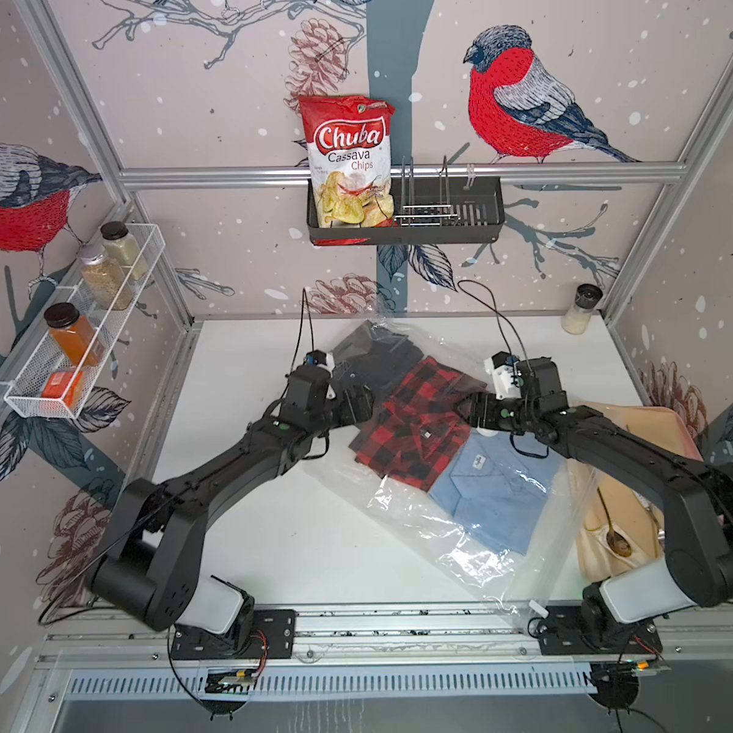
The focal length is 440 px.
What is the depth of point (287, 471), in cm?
65.4
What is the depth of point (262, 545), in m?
0.882
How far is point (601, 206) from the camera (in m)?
1.063
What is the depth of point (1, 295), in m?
0.698
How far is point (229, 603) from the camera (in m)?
0.637
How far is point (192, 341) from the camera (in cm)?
121.6
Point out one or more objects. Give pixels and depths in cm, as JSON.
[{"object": "orange sauce jar", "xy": [70, 330], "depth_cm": 67.0}, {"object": "small orange box", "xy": [58, 386], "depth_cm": 68.2}, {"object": "red Chuba cassava chips bag", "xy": [348, 140], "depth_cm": 83.1}, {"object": "spice jar black lid", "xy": [112, 231], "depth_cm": 81.7}, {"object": "pepper grinder black cap", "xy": [587, 297], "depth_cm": 111.6}]
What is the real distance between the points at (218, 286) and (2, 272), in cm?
55.0
